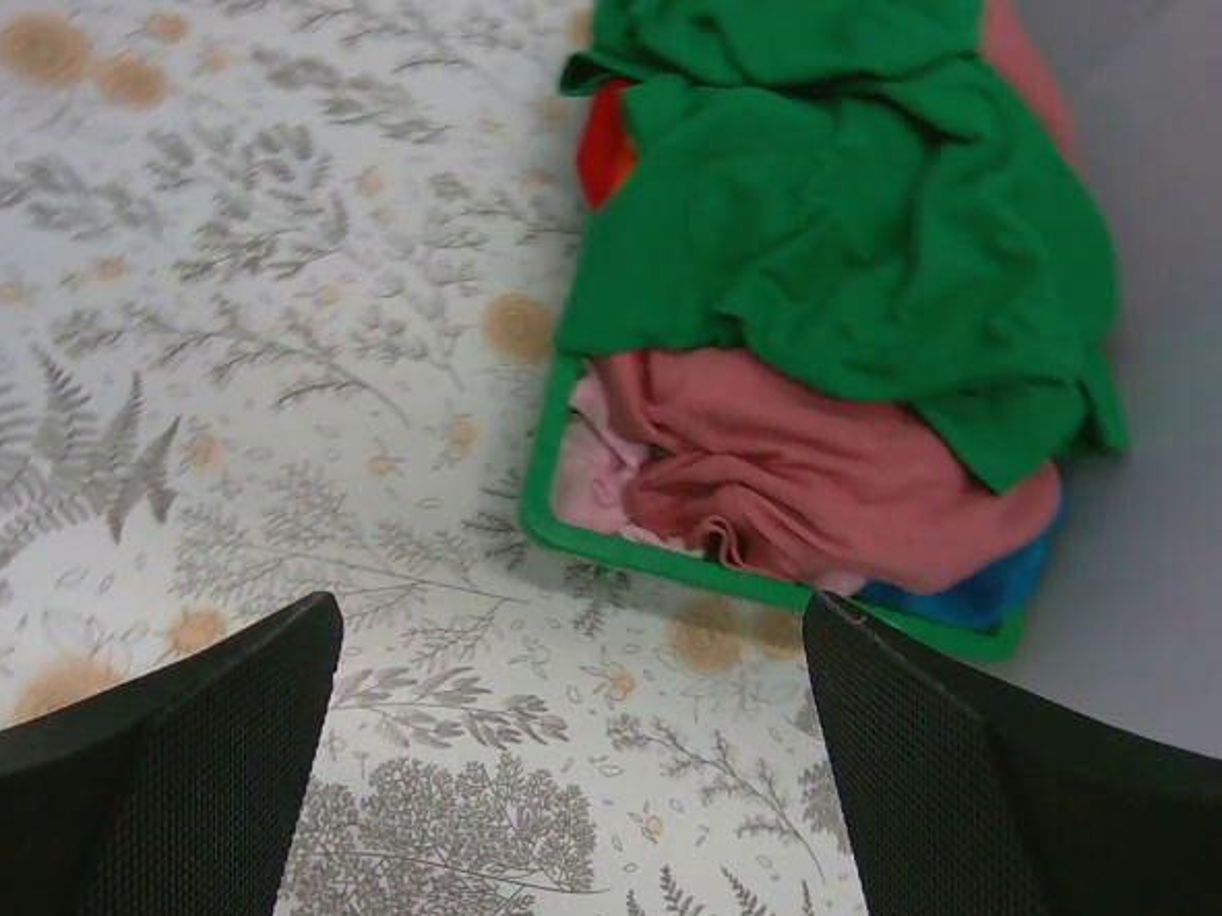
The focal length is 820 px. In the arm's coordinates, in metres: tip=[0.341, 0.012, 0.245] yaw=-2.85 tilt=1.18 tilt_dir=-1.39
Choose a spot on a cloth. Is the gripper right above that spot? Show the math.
Cloth: pixel (846, 205)
Going straight down, the gripper lands at: (438, 694)
Offset right in the image ≈ 0.134 m
Offset up in the image ≈ 0.180 m
Image right, in the arm's axes = (cos(yaw), sin(yaw)) = (cos(-2.85), sin(-2.85)) = (-0.958, -0.287)
Image up, in the arm's axes = (-sin(yaw), cos(yaw)) = (0.287, -0.958)
Move = offset right × image right + offset up × image up = 0.134 × (-0.958, -0.287) + 0.180 × (0.287, -0.958) = (-0.077, -0.211) m
Goal = tip + move = (0.341, 0.012) + (-0.077, -0.211) = (0.264, -0.199) m
Distance to move = √((-0.077)² + (-0.211)²) = 0.225 m
Lined up (within 0.02 m)? 0.225 ≥ 0.02, so no
